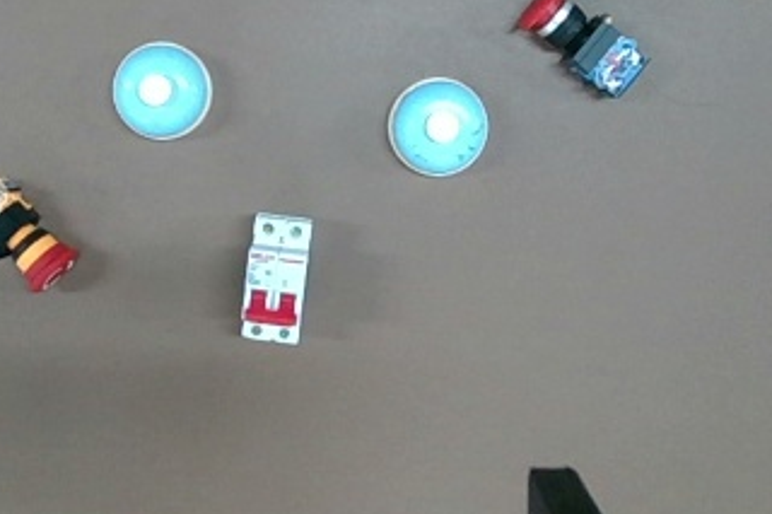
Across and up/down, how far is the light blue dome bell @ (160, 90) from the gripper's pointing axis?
It's 81 mm left and 47 mm up in the gripper's frame.
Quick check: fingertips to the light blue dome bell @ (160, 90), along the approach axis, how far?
Roughly 426 mm ahead of the tips.
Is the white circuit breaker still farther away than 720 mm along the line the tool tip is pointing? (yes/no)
No.
